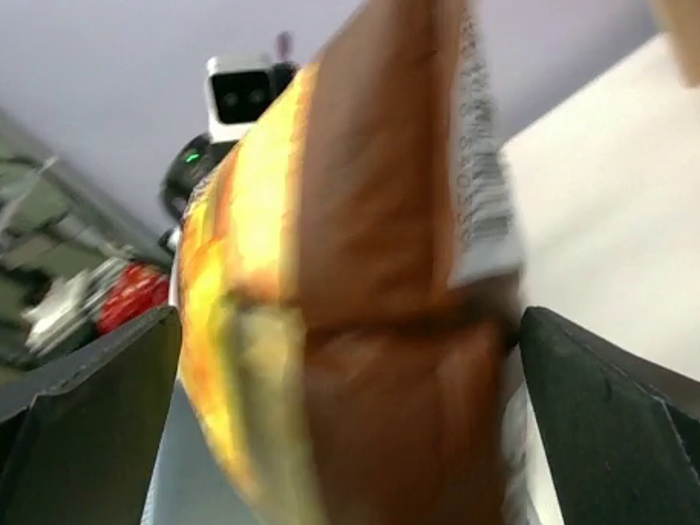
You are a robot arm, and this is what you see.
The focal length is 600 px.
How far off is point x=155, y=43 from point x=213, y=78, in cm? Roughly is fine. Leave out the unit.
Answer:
41
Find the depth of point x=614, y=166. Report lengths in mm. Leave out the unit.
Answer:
691
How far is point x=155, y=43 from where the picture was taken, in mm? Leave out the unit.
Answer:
731
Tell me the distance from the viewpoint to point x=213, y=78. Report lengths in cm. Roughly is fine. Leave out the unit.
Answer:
39
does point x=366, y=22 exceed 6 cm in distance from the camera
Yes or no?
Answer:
Yes
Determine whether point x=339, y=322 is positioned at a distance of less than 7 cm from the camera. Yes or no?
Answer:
No
